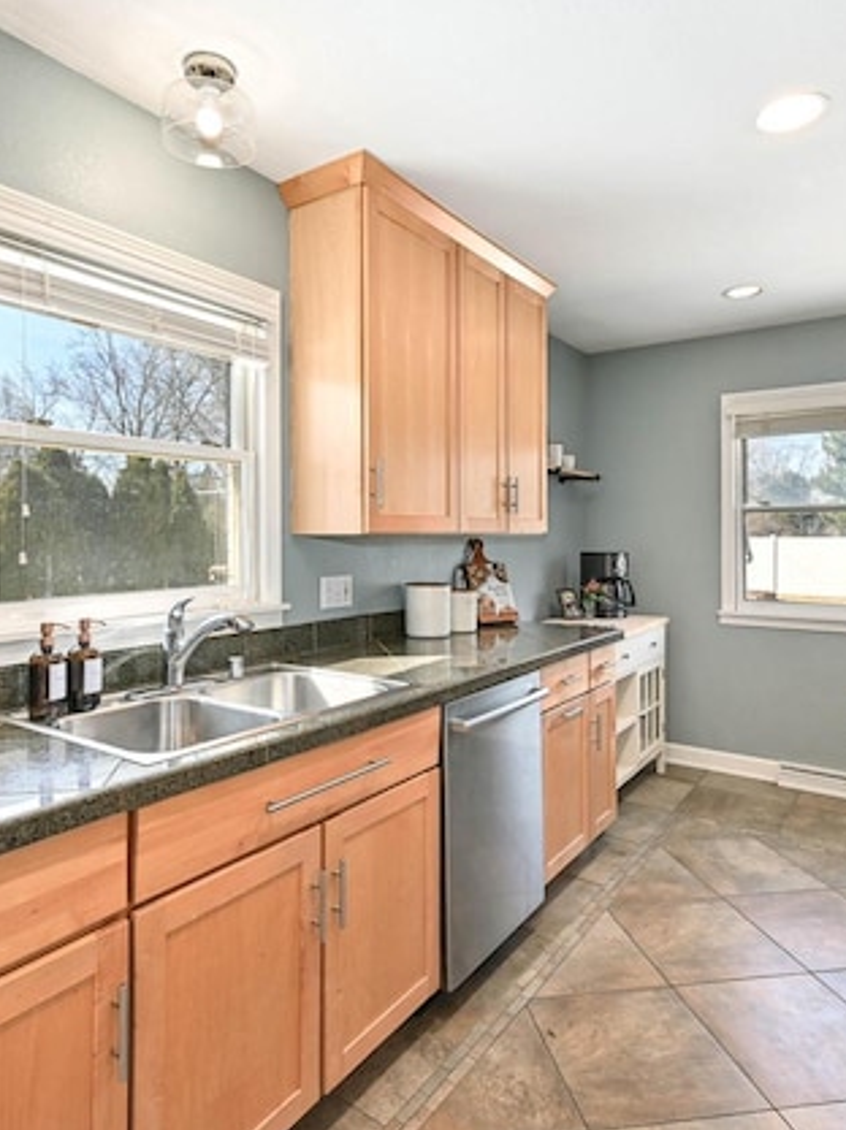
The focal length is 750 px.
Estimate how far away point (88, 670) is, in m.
1.69
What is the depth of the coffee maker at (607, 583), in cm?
406.2
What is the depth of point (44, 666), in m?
1.64
